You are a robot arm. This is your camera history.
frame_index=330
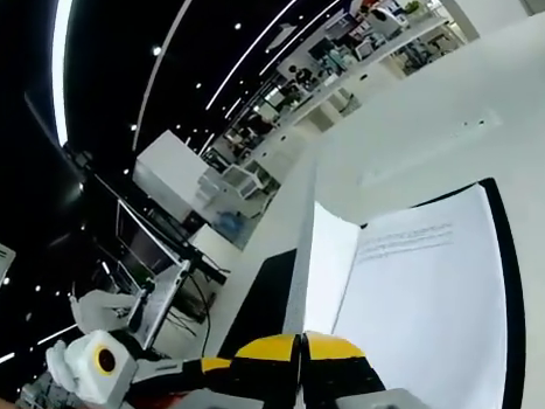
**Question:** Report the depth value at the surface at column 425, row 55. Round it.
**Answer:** Approx. 2.9 m

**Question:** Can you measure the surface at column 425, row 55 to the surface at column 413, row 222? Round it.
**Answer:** Approx. 4.3 m

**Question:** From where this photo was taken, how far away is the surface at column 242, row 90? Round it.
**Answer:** Approx. 5.4 m

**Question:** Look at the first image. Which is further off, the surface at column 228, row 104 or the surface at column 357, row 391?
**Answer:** The surface at column 228, row 104

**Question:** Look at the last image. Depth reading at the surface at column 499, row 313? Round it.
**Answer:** Approx. 0.1 m

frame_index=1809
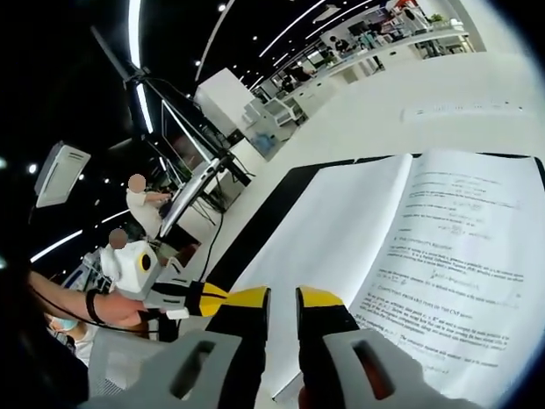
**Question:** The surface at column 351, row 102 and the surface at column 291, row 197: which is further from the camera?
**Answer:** The surface at column 351, row 102

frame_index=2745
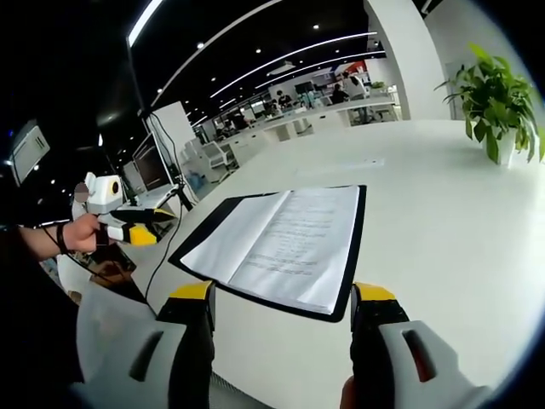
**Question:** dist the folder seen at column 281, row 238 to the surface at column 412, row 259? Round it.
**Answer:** Approx. 0.2 m

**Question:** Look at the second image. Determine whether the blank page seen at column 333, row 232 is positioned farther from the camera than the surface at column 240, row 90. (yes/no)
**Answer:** No

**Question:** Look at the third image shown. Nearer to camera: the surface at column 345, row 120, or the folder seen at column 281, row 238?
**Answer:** The folder seen at column 281, row 238

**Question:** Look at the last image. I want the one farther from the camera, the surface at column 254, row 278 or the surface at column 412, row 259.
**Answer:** The surface at column 254, row 278

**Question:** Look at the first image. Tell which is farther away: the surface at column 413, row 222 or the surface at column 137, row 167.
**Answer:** The surface at column 137, row 167

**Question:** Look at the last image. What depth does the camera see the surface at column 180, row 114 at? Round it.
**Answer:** Approx. 3.9 m

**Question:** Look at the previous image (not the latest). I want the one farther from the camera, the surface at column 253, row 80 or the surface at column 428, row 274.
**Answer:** The surface at column 253, row 80

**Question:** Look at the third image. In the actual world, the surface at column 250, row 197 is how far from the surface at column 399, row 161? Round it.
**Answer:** Approx. 0.5 m

